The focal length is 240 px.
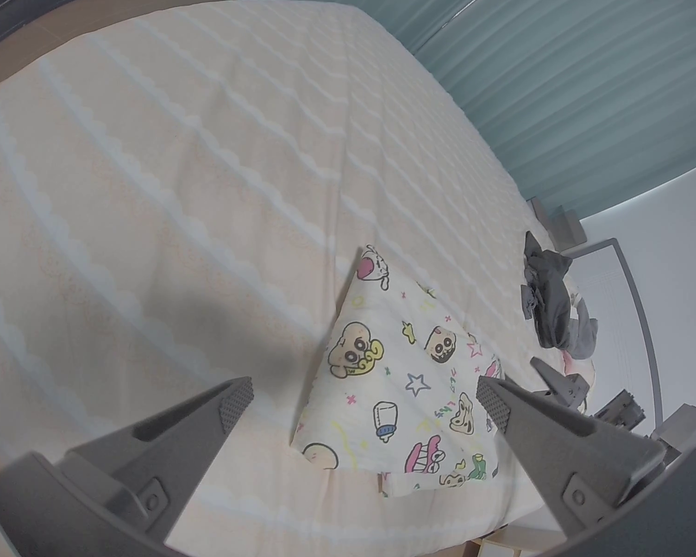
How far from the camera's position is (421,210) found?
1.231ft

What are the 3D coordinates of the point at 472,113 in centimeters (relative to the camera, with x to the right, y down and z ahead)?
(72.1, -96.4, 110.0)

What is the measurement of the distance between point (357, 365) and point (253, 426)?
92mm

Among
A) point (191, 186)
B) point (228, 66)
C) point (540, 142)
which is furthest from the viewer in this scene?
point (540, 142)

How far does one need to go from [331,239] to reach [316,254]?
0.086 feet

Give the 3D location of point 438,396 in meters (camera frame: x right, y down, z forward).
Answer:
(0.090, 0.121, 0.221)

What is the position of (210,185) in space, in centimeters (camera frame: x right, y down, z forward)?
(-12.3, -8.0, 18.8)

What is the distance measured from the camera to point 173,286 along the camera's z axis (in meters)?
0.154

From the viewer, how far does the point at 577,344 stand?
0.716 m

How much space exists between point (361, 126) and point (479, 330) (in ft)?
1.325

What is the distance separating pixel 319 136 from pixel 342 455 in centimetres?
34.6

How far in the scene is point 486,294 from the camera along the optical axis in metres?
0.435

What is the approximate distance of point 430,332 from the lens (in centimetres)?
22.5

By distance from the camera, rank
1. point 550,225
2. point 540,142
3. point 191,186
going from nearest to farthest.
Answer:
point 191,186, point 540,142, point 550,225

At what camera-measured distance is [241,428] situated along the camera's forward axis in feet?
0.499

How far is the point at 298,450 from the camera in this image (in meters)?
0.163

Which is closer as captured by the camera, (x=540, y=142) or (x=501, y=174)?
(x=501, y=174)

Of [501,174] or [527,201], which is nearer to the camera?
[501,174]

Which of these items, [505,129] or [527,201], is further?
[527,201]

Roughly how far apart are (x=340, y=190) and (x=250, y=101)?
0.525 feet

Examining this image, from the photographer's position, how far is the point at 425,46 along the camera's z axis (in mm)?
876

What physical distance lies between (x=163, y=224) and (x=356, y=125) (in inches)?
12.49

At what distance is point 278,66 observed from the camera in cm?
28.1
